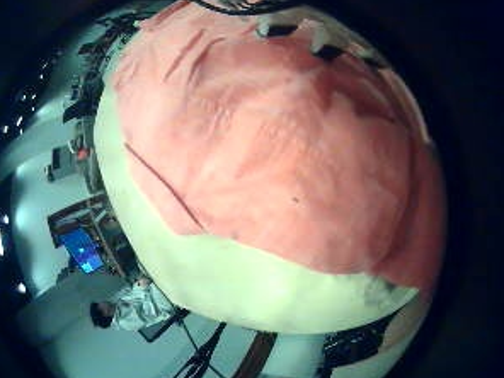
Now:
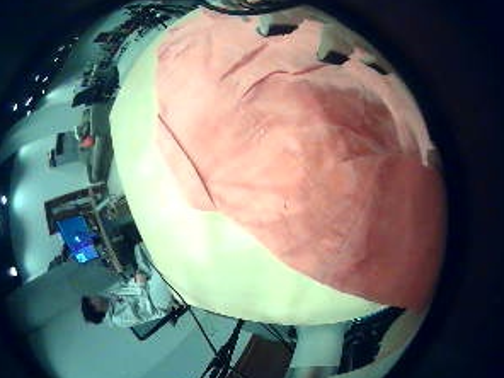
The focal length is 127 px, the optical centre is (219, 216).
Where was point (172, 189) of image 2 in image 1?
[142, 211]
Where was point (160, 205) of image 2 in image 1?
[138, 222]
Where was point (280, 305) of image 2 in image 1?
[244, 313]
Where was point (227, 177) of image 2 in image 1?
[173, 203]
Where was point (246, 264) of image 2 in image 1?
[205, 277]
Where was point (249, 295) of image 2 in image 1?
[217, 302]
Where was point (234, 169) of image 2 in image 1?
[176, 196]
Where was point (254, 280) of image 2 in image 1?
[216, 290]
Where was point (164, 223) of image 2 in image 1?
[144, 238]
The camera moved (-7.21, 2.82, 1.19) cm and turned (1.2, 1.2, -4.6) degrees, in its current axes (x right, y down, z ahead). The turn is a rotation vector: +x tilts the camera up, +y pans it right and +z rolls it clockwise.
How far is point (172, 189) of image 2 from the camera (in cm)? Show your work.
Same point in image 1: (142, 211)
Lens distortion: too large to triangulate
Estimated depth ~ 21.1 cm
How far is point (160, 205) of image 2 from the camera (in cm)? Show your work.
Same point in image 1: (138, 222)
Lens distortion: too large to triangulate
Estimated depth ~ 24.8 cm
